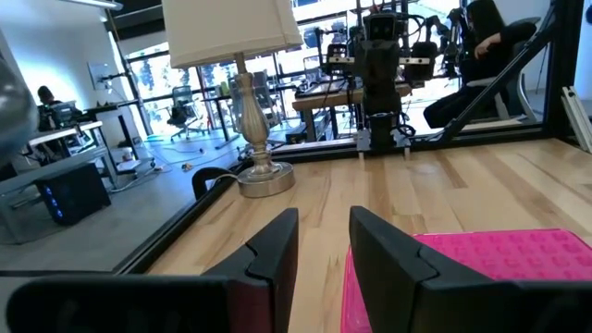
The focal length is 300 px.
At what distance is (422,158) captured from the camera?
656 mm

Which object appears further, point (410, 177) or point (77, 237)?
point (77, 237)

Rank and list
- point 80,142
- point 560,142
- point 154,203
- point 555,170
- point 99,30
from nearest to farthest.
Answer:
1. point 555,170
2. point 560,142
3. point 154,203
4. point 80,142
5. point 99,30

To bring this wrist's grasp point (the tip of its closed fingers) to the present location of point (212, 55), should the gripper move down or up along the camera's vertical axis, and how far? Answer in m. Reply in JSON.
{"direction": "up", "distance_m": 0.223}

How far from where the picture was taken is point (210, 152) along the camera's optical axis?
4155 mm

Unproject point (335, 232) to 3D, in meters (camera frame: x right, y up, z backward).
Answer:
(0.055, -0.093, -0.445)

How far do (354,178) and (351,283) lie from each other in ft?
1.060

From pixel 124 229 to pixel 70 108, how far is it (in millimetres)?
1918

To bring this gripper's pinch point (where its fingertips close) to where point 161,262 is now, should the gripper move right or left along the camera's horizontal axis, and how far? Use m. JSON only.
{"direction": "left", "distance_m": 0.216}

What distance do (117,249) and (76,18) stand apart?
11.800 feet

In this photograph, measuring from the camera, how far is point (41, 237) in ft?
8.573

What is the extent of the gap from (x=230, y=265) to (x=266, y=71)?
4.230m

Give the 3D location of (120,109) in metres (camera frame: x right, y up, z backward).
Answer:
(-2.455, 0.832, -4.116)

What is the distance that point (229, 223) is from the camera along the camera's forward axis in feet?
1.753

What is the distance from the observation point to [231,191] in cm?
67.3

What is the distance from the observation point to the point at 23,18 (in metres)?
3.466

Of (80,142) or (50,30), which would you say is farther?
(50,30)

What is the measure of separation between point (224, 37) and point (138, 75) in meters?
4.689

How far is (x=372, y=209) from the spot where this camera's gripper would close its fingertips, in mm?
400

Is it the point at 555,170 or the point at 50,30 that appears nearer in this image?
the point at 555,170

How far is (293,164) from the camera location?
30.59 inches

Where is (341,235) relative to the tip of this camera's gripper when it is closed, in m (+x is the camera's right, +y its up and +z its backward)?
(0.053, -0.076, -0.325)

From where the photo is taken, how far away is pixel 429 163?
626mm

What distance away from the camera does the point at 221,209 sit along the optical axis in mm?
596

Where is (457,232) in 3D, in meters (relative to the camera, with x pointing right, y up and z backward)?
(0.210, -0.083, -0.394)

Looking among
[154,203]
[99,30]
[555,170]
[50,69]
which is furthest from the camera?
[99,30]

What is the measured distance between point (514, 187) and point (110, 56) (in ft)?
17.240
